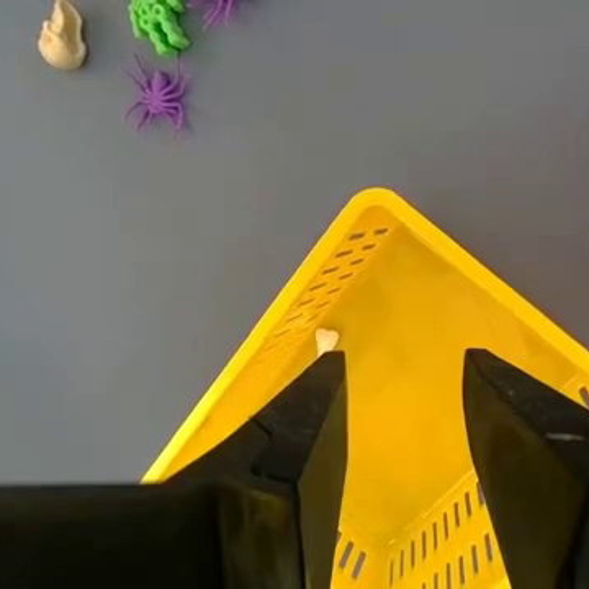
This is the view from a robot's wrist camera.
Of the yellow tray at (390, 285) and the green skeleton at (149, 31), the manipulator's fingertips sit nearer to the yellow tray.
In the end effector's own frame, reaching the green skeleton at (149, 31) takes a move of 8.5 cm to the left, 7.7 cm up and 12.0 cm forward.
